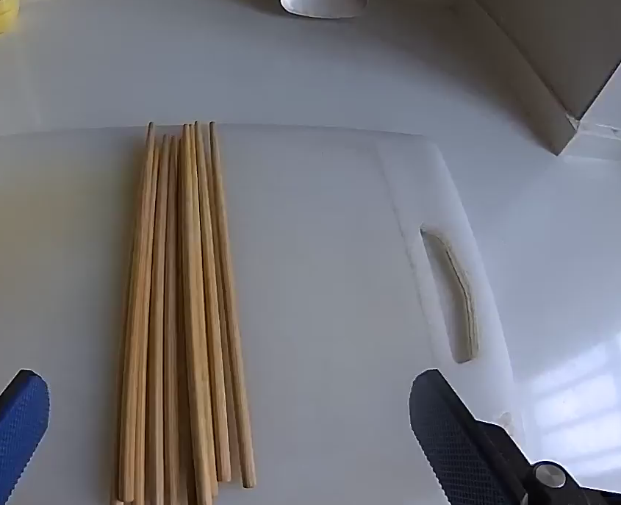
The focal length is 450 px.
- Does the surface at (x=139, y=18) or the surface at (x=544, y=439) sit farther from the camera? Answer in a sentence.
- Of the surface at (x=139, y=18) and the surface at (x=544, y=439), the more remote from the camera is the surface at (x=139, y=18).
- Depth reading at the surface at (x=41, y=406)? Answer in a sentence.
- From the lens, the surface at (x=41, y=406) is about 3.6 inches away.
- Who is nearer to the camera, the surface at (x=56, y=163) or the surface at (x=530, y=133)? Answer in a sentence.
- Between the surface at (x=56, y=163) and the surface at (x=530, y=133), the one more in the foreground is the surface at (x=56, y=163).
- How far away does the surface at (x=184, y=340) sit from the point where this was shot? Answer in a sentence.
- The picture puts the surface at (x=184, y=340) at a depth of 8.9 inches.
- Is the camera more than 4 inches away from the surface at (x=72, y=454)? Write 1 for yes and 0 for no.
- 1
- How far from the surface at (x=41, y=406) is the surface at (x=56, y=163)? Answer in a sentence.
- Taking depth into account, the surface at (x=56, y=163) and the surface at (x=41, y=406) are 9.3 inches apart.
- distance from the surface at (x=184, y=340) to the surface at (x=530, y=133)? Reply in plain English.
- Straight-line distance, the surface at (x=184, y=340) to the surface at (x=530, y=133): 15.9 inches.
